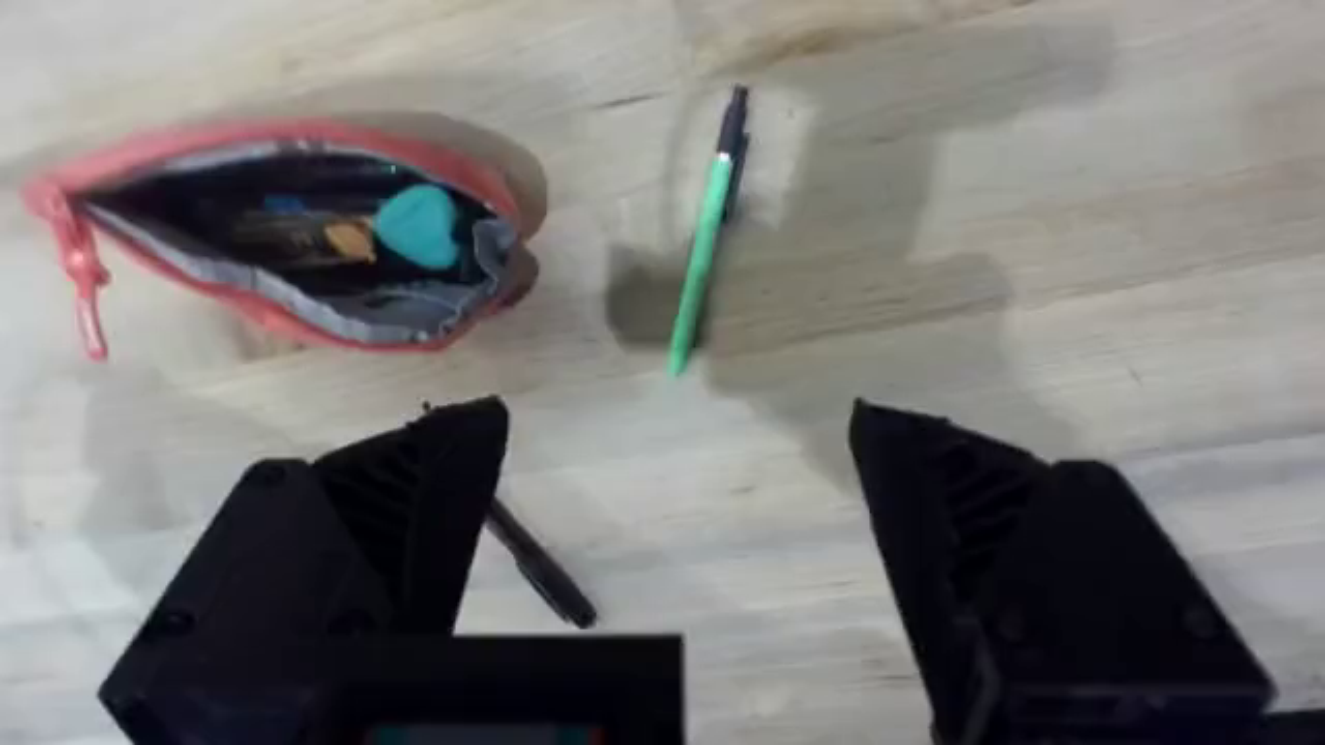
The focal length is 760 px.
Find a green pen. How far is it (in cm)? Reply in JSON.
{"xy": [733, 141], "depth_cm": 36.2}
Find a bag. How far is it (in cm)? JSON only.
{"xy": [222, 199], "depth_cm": 35.9}
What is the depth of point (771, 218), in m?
0.376
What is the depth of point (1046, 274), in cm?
36.5
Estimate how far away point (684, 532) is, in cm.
42.5
